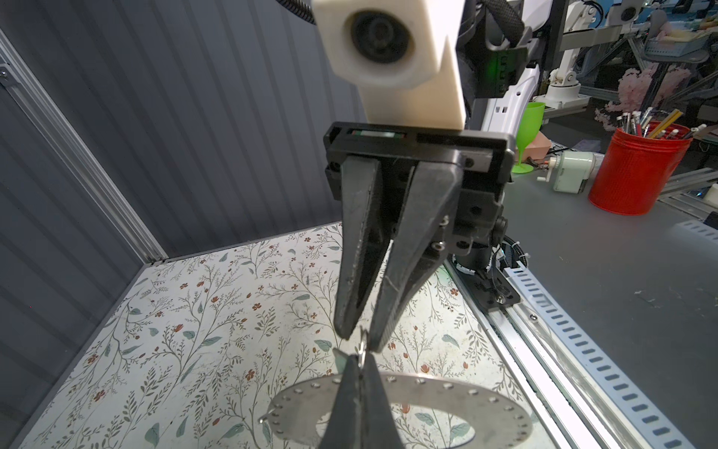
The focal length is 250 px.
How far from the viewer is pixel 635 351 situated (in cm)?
34.2

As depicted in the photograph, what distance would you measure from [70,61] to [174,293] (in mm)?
464

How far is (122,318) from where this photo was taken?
524mm

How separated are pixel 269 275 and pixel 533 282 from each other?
524mm

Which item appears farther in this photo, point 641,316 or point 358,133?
point 641,316

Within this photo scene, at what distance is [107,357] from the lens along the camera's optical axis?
0.458m

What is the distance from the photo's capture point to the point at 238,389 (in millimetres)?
380

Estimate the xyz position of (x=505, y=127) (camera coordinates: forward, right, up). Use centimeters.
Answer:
(37.4, 21.6, 13.4)

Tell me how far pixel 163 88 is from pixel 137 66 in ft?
0.166

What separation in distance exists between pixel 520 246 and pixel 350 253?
52.4cm

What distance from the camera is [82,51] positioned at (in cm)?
47.7

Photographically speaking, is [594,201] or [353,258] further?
[594,201]

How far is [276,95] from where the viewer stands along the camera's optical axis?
1.848 ft

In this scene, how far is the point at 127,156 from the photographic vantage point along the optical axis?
0.582m

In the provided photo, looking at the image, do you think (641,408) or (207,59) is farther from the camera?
(207,59)

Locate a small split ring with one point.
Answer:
[362, 348]

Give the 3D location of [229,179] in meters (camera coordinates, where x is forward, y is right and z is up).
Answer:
(0.645, -0.333, 0.109)

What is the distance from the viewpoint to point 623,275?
1.416 feet
